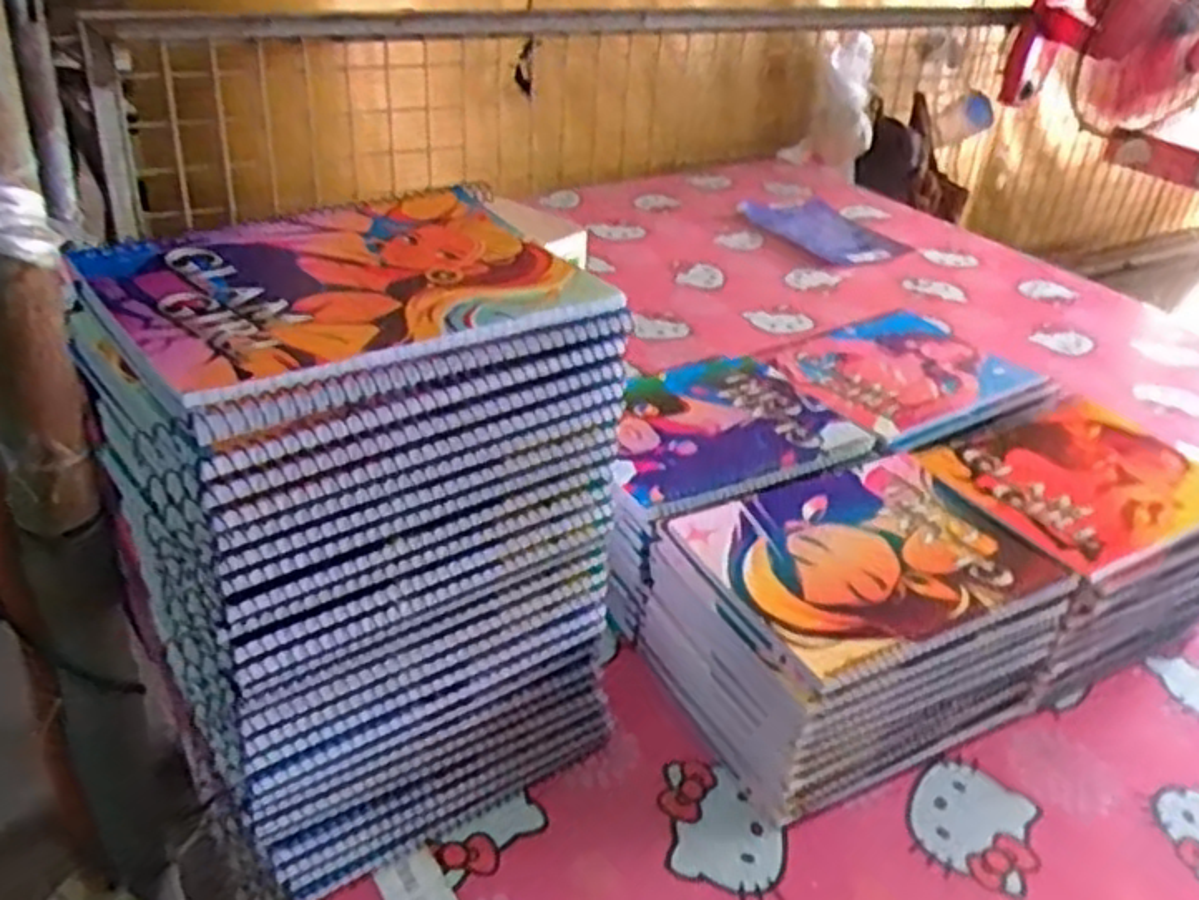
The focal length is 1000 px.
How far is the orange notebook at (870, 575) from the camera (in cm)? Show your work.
Edge pixels: (667, 526), (1076, 583)
Physical size ≈ 25.1 cm
Apparent size = √((1076 - 667)² + (583 - 526)²) = 413 px
Depth = focal length × physical size / apparent size = 1000 × 25.1 / 413 = 60.8 cm
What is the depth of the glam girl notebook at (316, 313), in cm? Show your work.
Edge pixels: (122, 352), (584, 271)
Physical size ≈ 20.8 cm
Apparent size = √((584 - 122)² + (352 - 271)²) = 469 px
Depth = focal length × physical size / apparent size = 1000 × 20.8 / 469 = 44.3 cm
